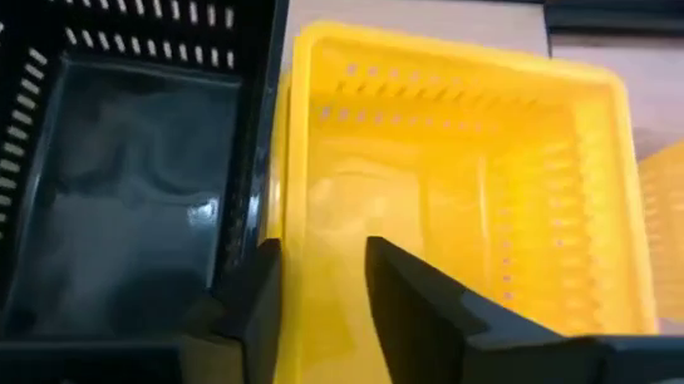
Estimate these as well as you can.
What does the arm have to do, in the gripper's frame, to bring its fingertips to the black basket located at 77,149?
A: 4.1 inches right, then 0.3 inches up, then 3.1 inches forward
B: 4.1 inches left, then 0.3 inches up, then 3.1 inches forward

B: 4.1 inches left, then 0.3 inches up, then 3.1 inches forward

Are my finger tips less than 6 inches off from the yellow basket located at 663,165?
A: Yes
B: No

B: No

